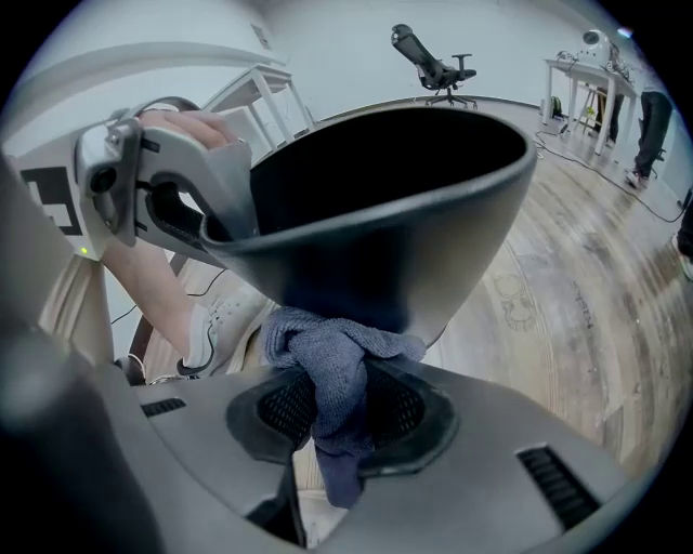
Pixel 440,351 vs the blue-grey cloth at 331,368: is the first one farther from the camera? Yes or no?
yes
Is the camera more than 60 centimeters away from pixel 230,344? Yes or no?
no
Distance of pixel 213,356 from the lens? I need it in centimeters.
23.5 centimeters
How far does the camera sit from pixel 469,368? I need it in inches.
7.1 inches
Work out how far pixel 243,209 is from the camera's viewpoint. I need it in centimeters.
9.4 centimeters
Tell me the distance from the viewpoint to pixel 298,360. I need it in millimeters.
78 millimeters
